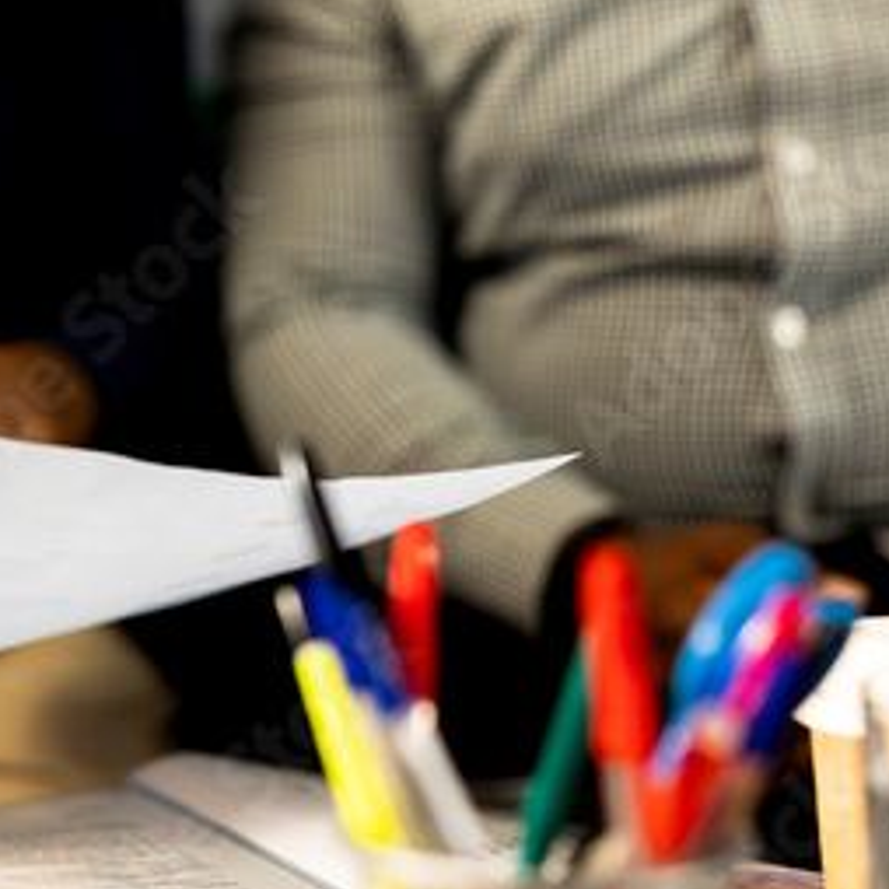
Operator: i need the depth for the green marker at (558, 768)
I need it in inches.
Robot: Looks like 28.3 in.
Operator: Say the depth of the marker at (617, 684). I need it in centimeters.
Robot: The camera is 69.2 cm from the marker at (617, 684).
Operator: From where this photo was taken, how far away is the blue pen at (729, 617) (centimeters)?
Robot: Somewhere near 71.5 cm.
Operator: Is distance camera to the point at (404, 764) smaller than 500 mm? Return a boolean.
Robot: False
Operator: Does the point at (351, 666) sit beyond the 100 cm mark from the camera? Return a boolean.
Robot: False
